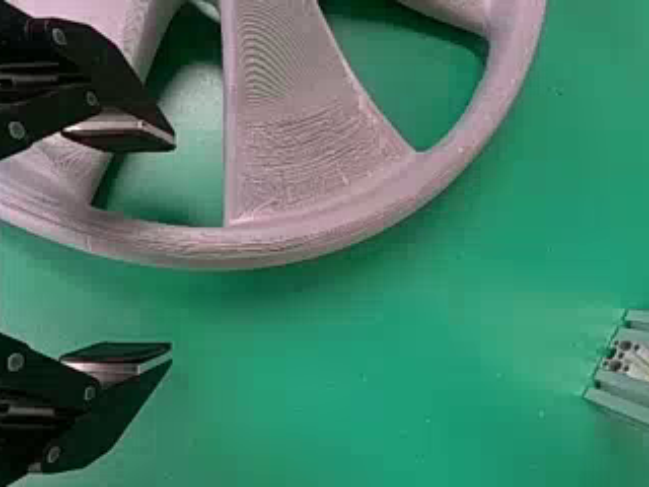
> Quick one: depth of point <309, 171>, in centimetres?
20.8 cm
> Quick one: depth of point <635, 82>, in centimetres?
26.0 cm
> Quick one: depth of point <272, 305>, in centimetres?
22.2 cm
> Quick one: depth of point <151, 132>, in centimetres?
13.9 cm
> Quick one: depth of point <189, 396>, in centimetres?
21.5 cm
